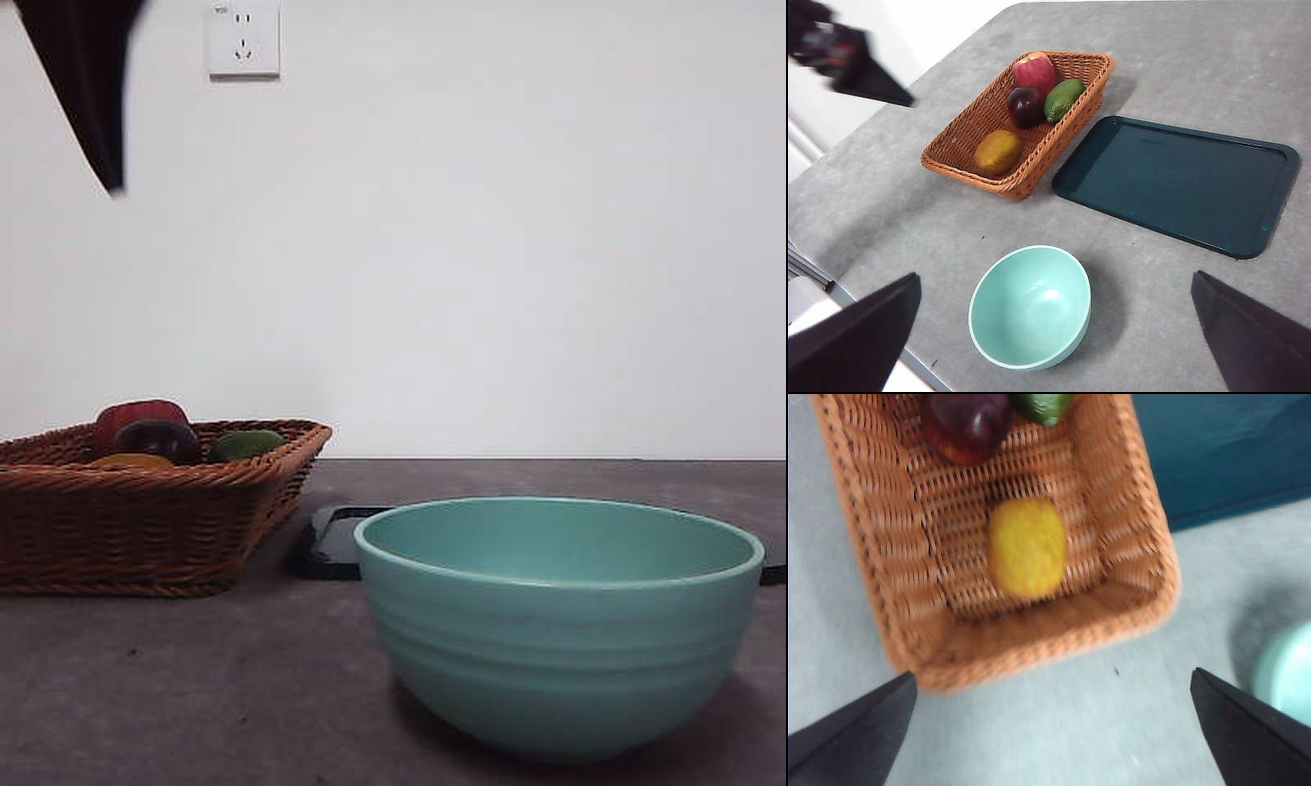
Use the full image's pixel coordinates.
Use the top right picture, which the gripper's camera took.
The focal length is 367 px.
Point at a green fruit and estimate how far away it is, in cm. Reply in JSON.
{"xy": [1063, 98], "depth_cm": 53.5}
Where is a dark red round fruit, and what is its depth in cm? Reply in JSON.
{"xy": [1025, 104], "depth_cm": 55.2}
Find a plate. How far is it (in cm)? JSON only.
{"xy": [1181, 183], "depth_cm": 44.4}
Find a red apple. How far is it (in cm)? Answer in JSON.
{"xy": [1033, 71], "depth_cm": 58.2}
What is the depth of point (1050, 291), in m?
0.394
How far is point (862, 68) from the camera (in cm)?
36.4
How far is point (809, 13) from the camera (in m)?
0.348
